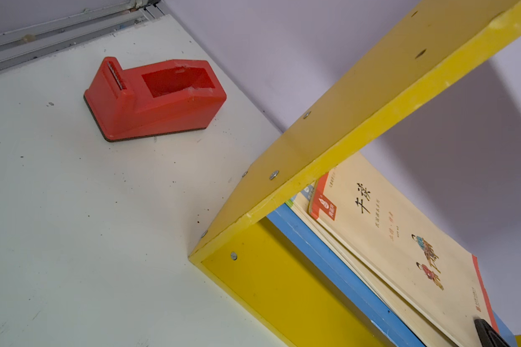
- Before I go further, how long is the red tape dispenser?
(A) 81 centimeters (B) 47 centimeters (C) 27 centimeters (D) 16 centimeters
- (D) 16 centimeters
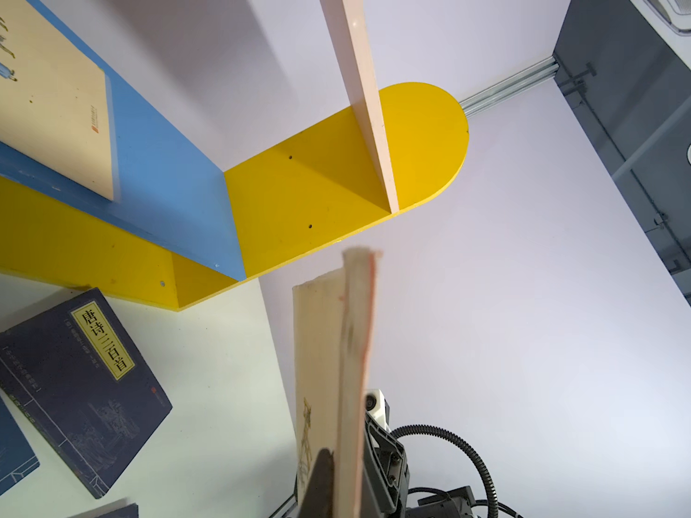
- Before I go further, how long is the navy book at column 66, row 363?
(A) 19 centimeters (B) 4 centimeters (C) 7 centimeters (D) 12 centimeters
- (A) 19 centimeters
